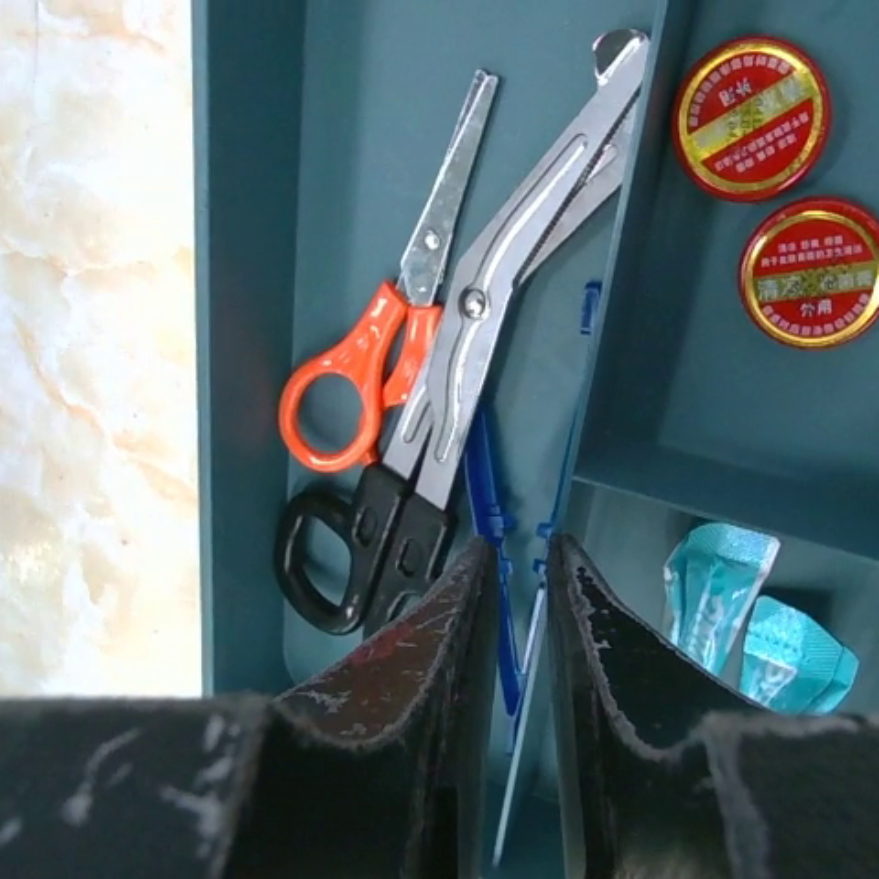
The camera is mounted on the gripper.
the lid at <751, 114> fingertip range: 9 centimeters.
gripper lateral delta to the teal packet at <799, 663>: Right 6 centimeters.
